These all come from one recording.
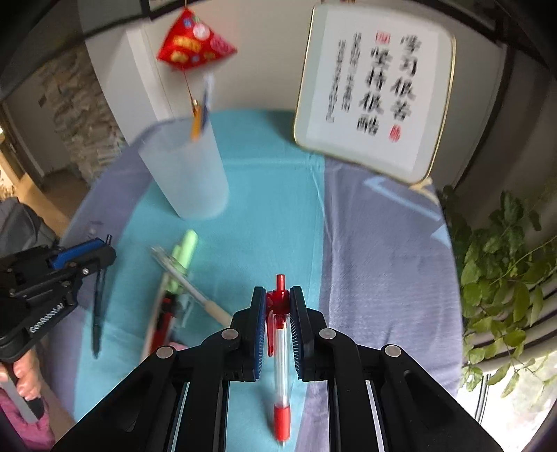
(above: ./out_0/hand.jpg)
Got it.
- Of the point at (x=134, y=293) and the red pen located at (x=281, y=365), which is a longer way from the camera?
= point at (x=134, y=293)
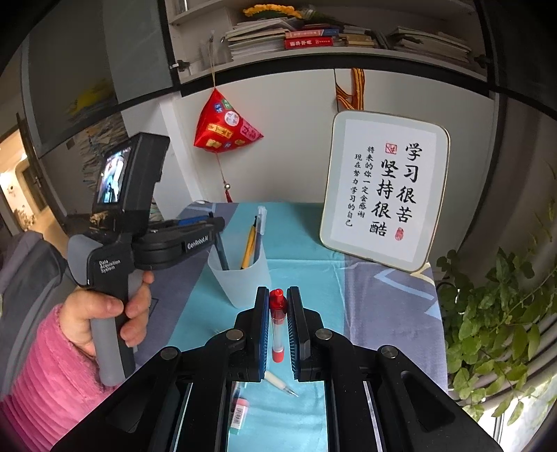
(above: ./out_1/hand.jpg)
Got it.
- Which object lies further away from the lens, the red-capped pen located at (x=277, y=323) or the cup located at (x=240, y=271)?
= cup
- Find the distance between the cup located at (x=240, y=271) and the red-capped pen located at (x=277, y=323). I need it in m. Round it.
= 0.13
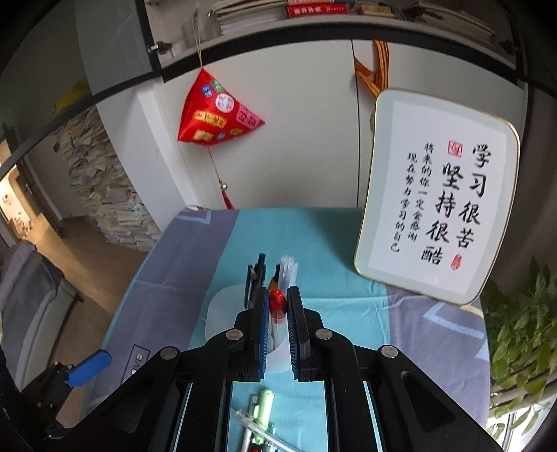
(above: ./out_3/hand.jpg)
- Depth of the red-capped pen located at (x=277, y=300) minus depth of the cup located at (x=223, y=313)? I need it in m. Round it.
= -0.06
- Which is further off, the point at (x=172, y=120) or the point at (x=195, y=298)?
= point at (x=172, y=120)
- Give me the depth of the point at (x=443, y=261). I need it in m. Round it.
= 0.20
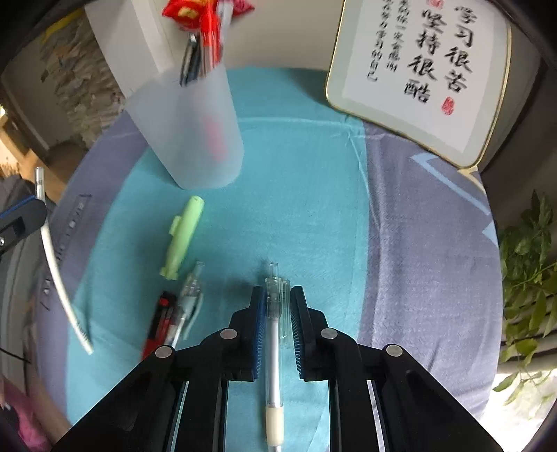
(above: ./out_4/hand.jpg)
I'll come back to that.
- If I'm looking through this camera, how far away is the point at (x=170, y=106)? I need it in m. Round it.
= 0.10
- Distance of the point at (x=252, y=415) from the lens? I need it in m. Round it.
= 0.10
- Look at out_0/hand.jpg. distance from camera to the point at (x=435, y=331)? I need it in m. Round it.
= 0.14
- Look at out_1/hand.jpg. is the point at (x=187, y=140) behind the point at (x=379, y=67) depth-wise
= Yes.
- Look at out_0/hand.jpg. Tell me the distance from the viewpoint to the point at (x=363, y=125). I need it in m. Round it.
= 0.23
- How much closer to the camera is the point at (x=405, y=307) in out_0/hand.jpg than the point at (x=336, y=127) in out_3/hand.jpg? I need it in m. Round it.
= 0.29
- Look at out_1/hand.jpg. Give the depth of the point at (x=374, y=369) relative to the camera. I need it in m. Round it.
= 0.06
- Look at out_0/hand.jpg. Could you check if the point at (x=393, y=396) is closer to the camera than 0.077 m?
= Yes.
